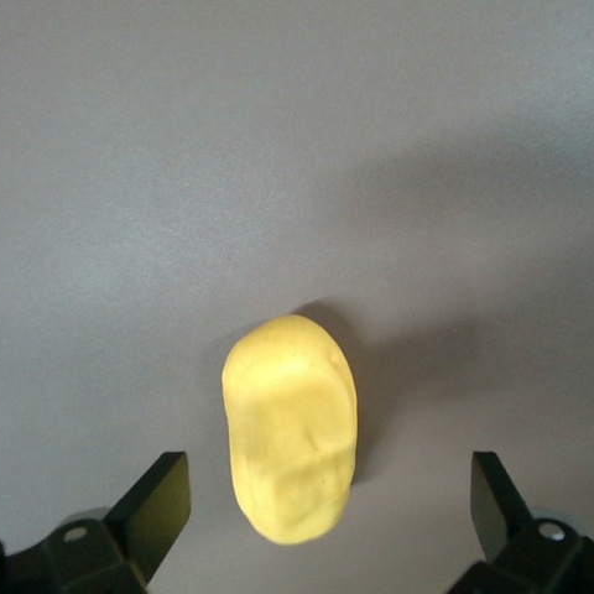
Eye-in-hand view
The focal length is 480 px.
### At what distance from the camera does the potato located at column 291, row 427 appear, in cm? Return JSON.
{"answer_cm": 17.6}

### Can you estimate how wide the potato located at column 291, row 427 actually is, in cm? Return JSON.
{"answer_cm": 5.0}

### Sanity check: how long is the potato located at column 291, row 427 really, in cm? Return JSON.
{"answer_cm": 8.7}

